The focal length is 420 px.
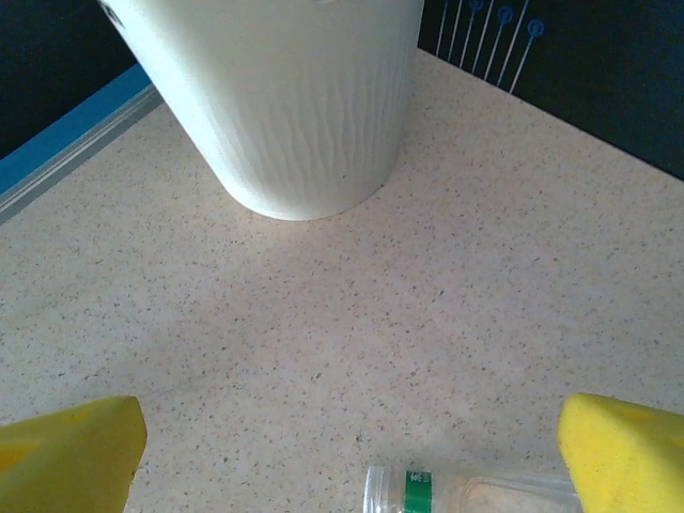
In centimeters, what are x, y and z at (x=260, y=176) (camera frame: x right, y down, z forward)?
(-7.6, -7.6, 37.9)

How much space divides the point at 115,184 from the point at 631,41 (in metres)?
0.560

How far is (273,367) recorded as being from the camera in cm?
38.7

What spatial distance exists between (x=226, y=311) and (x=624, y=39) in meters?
0.461

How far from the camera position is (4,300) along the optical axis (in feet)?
1.423

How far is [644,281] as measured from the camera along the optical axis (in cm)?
40.0

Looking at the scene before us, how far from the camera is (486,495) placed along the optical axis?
0.331 metres

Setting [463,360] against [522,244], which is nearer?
[463,360]

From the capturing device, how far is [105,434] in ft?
0.260

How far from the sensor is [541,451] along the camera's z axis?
342 millimetres

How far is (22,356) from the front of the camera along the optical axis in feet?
1.332

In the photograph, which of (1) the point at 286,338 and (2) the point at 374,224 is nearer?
(1) the point at 286,338

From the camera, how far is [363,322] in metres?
0.400

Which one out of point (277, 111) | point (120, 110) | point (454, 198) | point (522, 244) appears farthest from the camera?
point (120, 110)

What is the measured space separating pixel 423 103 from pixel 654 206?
0.911 feet

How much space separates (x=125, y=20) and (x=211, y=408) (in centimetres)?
30.4

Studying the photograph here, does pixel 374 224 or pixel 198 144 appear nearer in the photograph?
pixel 198 144

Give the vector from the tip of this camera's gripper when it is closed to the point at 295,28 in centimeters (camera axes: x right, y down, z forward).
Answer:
(-2.9, -16.7, 14.4)

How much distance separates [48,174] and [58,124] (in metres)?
0.083

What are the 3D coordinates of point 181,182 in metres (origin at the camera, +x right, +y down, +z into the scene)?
(-0.189, -0.092, 0.485)

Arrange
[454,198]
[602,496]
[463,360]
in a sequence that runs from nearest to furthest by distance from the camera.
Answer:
[602,496] → [463,360] → [454,198]

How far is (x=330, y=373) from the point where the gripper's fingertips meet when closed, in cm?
29.6

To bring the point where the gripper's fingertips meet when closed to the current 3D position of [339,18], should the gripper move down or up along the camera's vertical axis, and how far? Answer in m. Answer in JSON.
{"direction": "up", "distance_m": 0.177}

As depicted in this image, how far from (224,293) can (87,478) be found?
35.5 cm

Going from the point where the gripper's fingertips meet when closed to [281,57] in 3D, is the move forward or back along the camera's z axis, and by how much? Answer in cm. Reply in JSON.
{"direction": "forward", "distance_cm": 16.1}

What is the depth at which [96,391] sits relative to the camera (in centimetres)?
38.7

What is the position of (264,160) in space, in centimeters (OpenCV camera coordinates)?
(-6.7, -8.5, 35.4)
